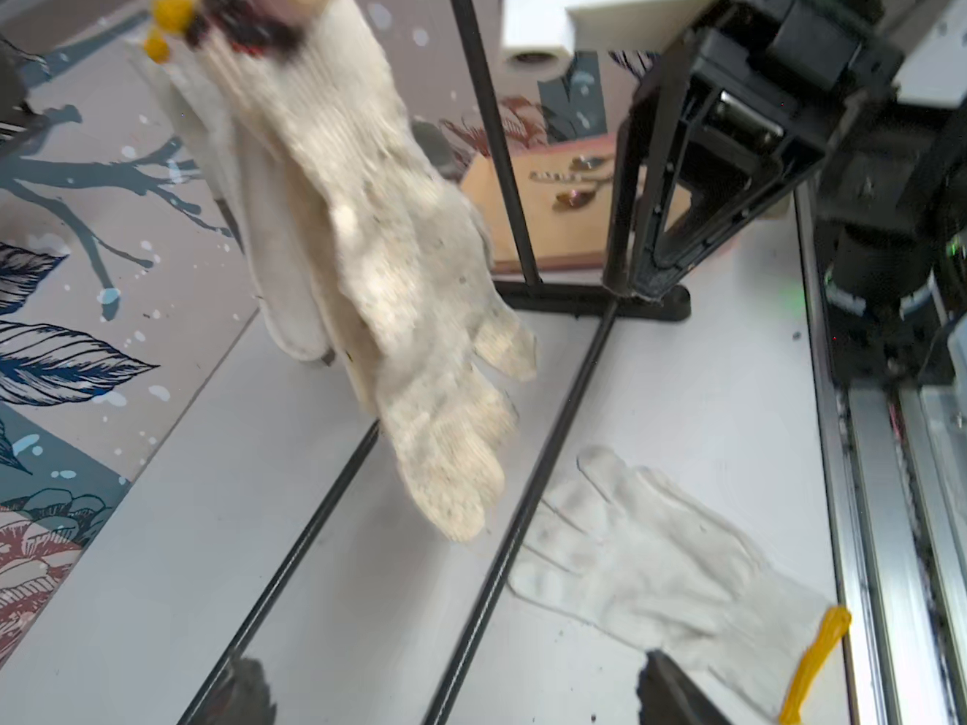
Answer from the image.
required lateral move for the glove at (633, 560): Right.
the glove at (633, 560) depth: 0.35 metres.
